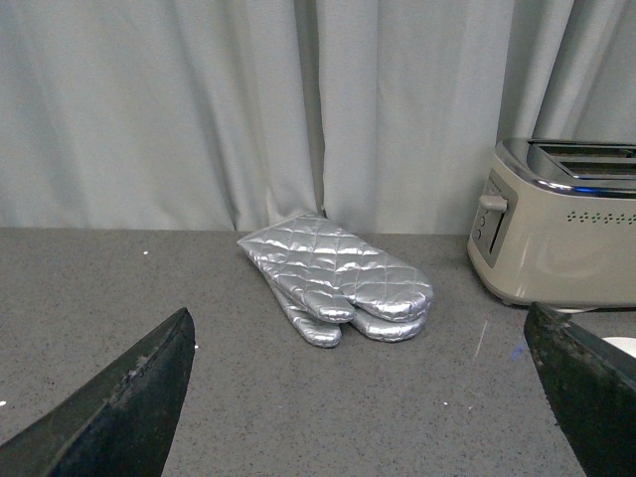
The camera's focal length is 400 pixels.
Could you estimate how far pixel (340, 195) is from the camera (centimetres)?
The depth is 64cm.

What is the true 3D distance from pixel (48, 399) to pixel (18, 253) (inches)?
~13in

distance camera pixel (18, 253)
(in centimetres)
It's roughly 61cm from the lens.

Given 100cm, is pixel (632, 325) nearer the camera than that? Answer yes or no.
yes

